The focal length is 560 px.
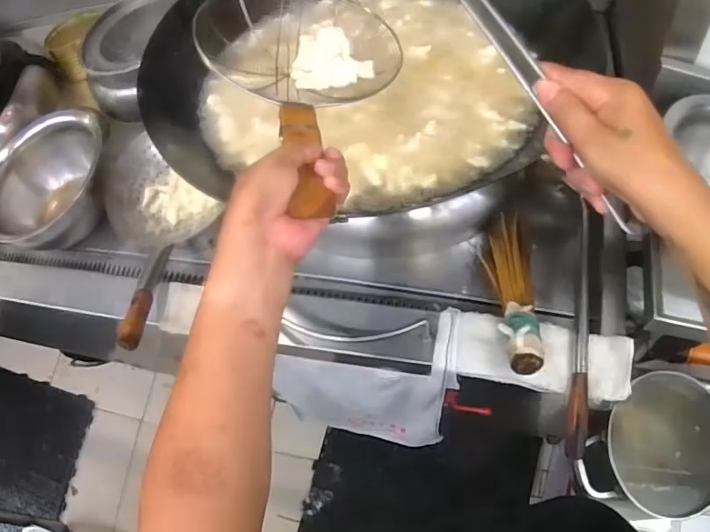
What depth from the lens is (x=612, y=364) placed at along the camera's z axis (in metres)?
0.722

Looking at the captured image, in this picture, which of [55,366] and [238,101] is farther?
[55,366]

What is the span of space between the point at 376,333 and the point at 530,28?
22.72 inches

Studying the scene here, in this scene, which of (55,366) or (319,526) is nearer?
(319,526)

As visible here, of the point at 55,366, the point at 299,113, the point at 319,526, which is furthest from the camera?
the point at 55,366

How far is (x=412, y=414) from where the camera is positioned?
3.184ft

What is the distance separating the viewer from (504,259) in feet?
2.781

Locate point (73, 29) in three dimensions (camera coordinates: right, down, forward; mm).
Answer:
(-692, -607, 1171)

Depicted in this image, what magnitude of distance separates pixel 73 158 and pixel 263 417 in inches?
35.20

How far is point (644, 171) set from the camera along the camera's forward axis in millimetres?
298

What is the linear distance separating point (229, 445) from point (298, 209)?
0.176m

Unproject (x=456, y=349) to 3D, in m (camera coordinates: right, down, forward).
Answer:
(0.140, 0.114, 0.757)

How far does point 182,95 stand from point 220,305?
1.783ft

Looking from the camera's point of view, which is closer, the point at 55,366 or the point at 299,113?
the point at 299,113

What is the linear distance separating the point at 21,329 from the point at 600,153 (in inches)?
69.18

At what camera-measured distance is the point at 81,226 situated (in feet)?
3.181

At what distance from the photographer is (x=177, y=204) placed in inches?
38.21

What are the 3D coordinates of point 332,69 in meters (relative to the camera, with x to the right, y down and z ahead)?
(-0.030, -0.250, 0.676)

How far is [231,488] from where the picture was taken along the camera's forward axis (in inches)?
13.65

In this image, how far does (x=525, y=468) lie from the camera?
1.391m

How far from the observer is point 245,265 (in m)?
0.391

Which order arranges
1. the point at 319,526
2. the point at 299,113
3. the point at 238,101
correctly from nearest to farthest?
the point at 299,113
the point at 238,101
the point at 319,526

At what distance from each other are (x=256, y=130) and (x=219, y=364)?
1.800 feet
